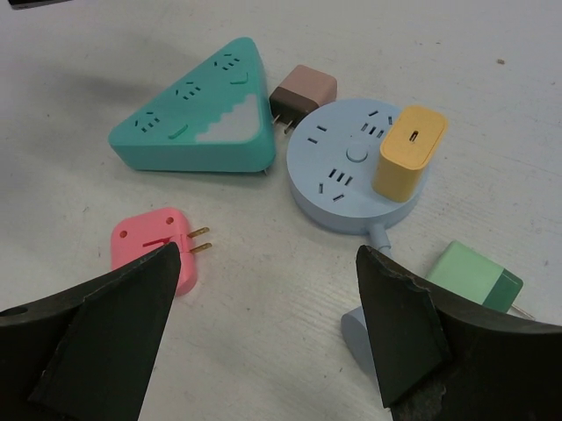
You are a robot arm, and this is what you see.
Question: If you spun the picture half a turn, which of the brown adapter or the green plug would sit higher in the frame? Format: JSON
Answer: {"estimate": "the green plug"}

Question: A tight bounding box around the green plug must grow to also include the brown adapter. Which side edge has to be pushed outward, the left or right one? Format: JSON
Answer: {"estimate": "left"}

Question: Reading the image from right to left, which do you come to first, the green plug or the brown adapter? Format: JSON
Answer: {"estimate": "the green plug"}

